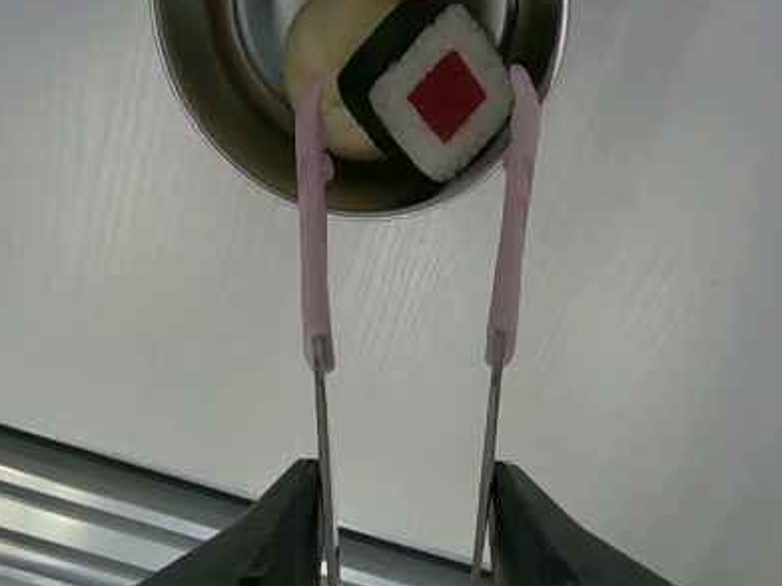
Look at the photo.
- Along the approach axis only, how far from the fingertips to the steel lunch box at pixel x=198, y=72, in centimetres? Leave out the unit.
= 15
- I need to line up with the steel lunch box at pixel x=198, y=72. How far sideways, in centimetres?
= 6 to the left
